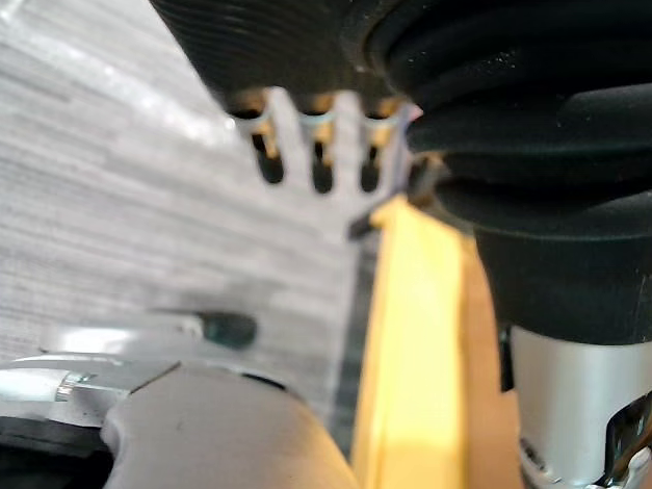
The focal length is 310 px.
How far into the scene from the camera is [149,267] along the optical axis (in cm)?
52.4

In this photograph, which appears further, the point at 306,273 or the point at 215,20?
the point at 306,273

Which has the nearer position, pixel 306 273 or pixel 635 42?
pixel 635 42

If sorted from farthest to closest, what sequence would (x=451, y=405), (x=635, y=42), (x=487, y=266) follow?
(x=451, y=405) > (x=487, y=266) > (x=635, y=42)

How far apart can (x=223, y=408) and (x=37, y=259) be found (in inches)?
21.01

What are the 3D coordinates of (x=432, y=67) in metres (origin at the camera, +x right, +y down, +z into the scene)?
(0.020, -0.033, 0.059)

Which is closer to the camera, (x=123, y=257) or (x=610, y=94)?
(x=610, y=94)

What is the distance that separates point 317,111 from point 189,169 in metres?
0.55

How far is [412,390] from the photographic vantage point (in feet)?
1.48

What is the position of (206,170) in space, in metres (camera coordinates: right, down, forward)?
(-0.227, -0.141, 0.609)

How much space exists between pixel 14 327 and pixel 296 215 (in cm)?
46.9

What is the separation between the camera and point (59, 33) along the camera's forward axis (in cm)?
56.1

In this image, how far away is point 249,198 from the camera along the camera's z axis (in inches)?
24.90

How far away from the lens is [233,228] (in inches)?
23.65

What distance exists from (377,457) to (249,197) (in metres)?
0.49

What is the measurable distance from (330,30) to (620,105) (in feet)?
0.19

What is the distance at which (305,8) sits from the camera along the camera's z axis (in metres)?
0.07

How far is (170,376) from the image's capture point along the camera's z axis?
145 millimetres

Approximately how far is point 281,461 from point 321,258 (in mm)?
585

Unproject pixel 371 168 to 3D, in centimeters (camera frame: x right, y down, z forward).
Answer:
(2.2, -3.6, 15.1)

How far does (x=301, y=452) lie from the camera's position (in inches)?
3.63

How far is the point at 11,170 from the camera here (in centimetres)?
48.4

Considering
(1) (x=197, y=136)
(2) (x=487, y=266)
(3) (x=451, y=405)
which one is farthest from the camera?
(1) (x=197, y=136)
